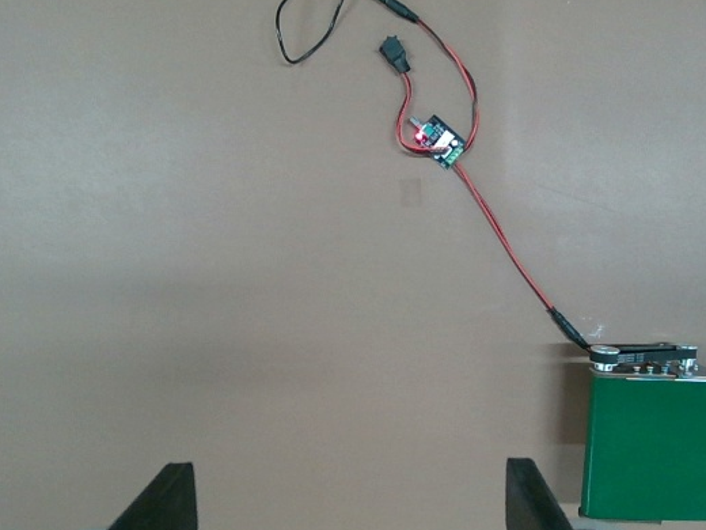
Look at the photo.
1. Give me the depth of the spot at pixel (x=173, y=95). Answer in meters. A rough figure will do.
0.57
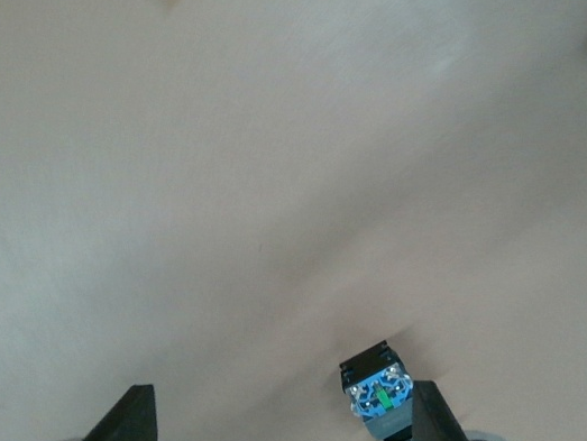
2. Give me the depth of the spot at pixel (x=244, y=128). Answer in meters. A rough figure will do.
0.23
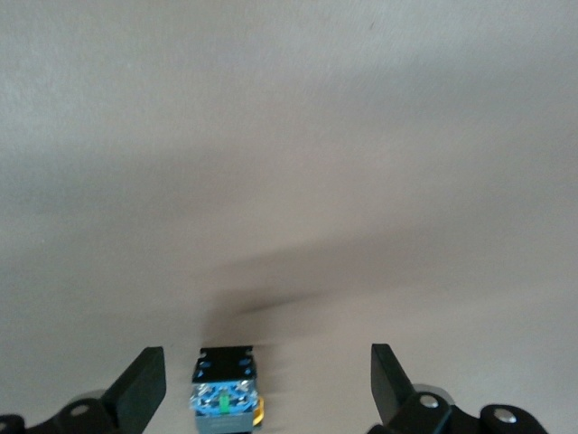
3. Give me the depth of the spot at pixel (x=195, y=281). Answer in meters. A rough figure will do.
0.19
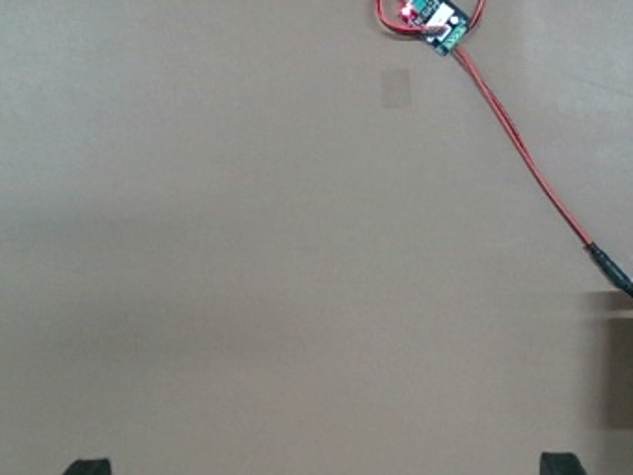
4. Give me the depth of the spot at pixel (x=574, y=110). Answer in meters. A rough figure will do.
0.56
